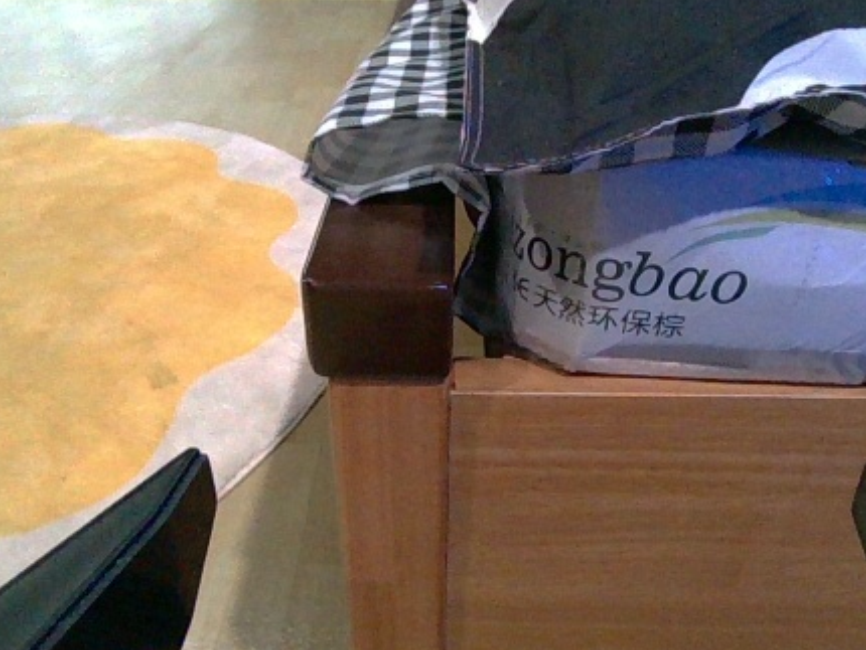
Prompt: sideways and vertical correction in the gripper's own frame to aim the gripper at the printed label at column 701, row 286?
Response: Right: 0.065m, then down: 0.045m.

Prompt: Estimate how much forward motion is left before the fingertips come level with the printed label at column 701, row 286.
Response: About 0.139m.

